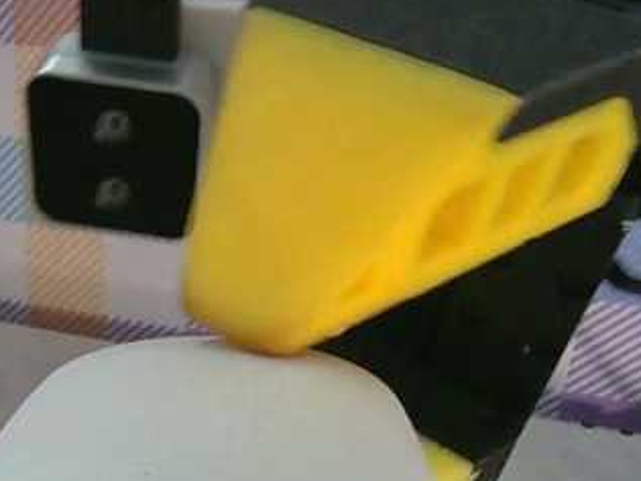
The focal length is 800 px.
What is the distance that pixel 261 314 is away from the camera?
3.39 inches

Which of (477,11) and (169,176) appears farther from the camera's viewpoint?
(169,176)

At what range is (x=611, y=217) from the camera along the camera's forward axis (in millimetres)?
149

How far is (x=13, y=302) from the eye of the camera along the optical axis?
31.98 inches

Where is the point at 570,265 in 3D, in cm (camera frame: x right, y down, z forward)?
(4.5, 0.5, 15.5)

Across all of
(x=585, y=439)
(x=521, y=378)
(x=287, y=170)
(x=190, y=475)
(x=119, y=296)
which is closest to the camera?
(x=190, y=475)

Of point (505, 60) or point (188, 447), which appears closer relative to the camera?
point (188, 447)

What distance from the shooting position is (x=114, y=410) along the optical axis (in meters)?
0.070

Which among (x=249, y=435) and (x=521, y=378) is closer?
(x=249, y=435)

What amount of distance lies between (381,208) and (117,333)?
0.754 metres

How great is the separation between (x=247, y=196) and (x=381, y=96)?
18 mm

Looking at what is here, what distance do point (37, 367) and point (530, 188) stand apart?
2.065 ft

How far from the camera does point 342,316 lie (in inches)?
3.45

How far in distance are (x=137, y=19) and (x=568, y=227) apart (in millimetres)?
98

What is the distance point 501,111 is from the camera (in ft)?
0.284

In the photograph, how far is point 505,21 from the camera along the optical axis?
103mm

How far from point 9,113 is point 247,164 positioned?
2.381ft

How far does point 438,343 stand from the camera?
6.94 inches

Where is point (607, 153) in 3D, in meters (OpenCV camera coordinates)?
(0.036, -0.011, 0.110)

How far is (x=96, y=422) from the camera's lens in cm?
6.9

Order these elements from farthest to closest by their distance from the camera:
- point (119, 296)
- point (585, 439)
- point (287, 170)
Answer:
point (119, 296)
point (585, 439)
point (287, 170)

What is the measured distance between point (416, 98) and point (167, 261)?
0.698 metres

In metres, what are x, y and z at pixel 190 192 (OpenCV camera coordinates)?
(-0.031, -0.011, 0.190)
